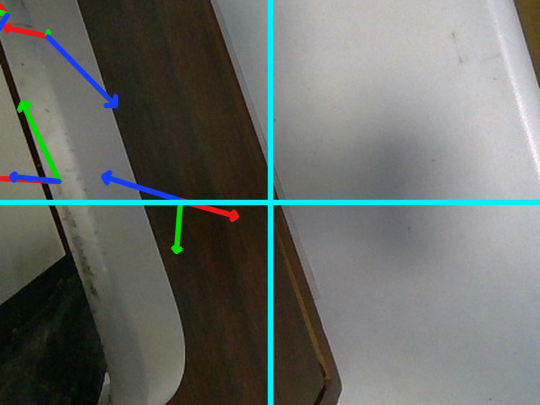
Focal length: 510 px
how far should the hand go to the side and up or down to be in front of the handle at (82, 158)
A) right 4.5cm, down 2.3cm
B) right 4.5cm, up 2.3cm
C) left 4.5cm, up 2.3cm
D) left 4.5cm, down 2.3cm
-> C
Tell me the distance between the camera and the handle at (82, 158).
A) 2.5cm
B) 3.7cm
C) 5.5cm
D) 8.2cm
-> D
